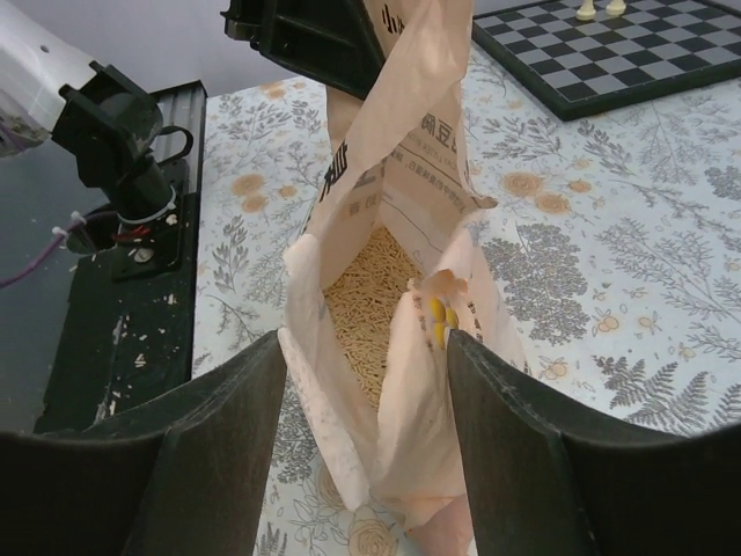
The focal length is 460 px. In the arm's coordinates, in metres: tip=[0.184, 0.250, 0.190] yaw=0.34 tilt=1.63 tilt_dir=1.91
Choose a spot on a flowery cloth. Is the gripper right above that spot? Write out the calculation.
Flowery cloth: at (610, 238)
Where the gripper would land: (404, 510)
Offset right in the picture ≈ 0.191 m
Offset up in the picture ≈ 0.213 m
Picture right, in the arm's axes = (cos(yaw), sin(yaw)) = (cos(0.34), sin(0.34)) = (0.943, 0.333)
Picture up, in the arm's axes = (-sin(yaw), cos(yaw)) = (-0.333, 0.943)
Move = offset right · picture right + offset up · picture up = 0.191 · (0.943, 0.333) + 0.213 · (-0.333, 0.943) = (0.109, 0.264) m
Target = tip + move = (0.184, 0.250) + (0.109, 0.264) = (0.293, 0.514) m
Length of the move = √(0.109² + 0.264²) = 0.286 m
Lined up (within 0.02 m)? 0.286 ≥ 0.02, so no
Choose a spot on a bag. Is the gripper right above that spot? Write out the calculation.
Bag: at (397, 178)
Where the gripper would land: (404, 510)
Offset right in the picture ≈ 0.013 m
Offset up in the picture ≈ 0.113 m
Picture right, in the arm's axes = (cos(yaw), sin(yaw)) = (cos(0.34), sin(0.34)) = (0.943, 0.333)
Picture up, in the arm's axes = (-sin(yaw), cos(yaw)) = (-0.333, 0.943)
Move = offset right · picture right + offset up · picture up = 0.013 · (0.943, 0.333) + 0.113 · (-0.333, 0.943) = (-0.025, 0.111) m
Target = tip + move = (0.184, 0.250) + (-0.025, 0.111) = (0.159, 0.361) m
Length of the move = √((-0.025)² + 0.111²) = 0.114 m
Lined up (within 0.02 m)? 0.114 ≥ 0.02, so no
